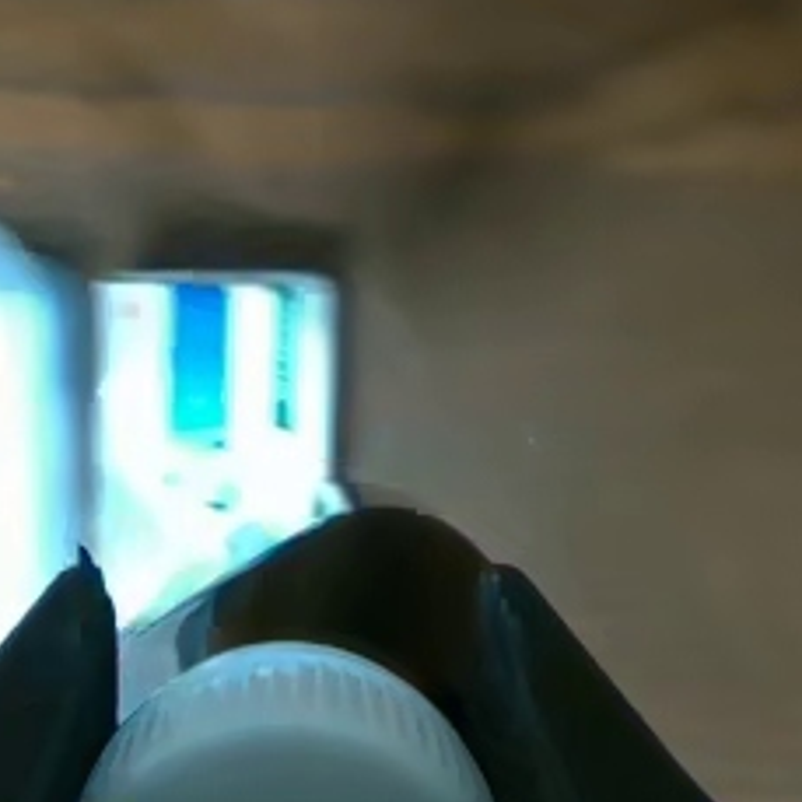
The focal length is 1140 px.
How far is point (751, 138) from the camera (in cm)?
26.7
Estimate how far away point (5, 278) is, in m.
0.272
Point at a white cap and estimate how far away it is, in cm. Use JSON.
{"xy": [285, 772], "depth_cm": 7.3}
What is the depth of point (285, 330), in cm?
24.7
